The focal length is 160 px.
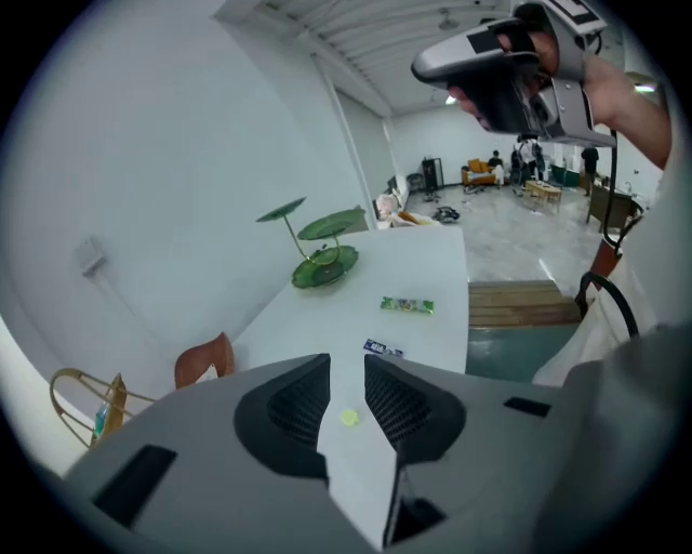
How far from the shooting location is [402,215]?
2.490 meters

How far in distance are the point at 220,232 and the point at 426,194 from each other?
5371 millimetres

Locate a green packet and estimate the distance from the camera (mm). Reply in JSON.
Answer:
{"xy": [408, 305], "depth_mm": 350}

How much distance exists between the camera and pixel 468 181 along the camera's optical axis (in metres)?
3.754

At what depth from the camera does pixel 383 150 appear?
10.465ft

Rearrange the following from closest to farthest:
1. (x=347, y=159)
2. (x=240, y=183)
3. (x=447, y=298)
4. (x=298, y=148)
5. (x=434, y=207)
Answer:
(x=447, y=298)
(x=240, y=183)
(x=298, y=148)
(x=347, y=159)
(x=434, y=207)

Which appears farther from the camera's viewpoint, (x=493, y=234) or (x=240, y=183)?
(x=493, y=234)

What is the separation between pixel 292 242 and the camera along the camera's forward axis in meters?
0.837

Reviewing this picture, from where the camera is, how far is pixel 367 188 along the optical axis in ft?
5.561

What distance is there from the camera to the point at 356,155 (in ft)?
4.925

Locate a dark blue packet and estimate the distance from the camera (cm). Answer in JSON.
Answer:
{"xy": [382, 348], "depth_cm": 28.6}

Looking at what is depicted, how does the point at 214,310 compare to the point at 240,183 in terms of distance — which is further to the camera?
the point at 240,183

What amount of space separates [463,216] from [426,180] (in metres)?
2.627

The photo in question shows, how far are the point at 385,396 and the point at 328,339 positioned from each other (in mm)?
296

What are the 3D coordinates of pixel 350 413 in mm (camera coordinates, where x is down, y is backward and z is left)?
(212, -204, -4)

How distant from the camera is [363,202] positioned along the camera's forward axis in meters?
1.698

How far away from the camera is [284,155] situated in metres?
0.760

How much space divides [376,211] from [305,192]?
6.808 feet

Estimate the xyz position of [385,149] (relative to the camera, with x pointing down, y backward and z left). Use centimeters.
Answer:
(-300.6, -332.4, -89.1)
